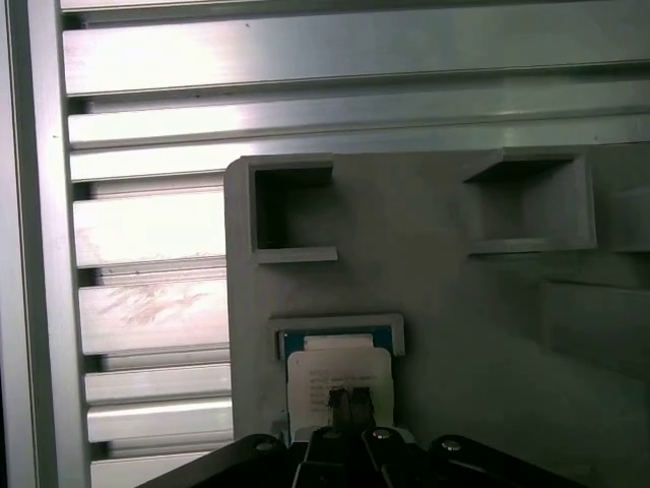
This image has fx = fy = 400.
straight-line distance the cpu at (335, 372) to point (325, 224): 64 millimetres
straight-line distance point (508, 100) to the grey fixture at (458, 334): 114 millimetres
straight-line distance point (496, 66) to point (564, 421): 169 millimetres
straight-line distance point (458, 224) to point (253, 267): 95 millimetres
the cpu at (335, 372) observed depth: 165 millimetres
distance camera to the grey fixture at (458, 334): 182 millimetres
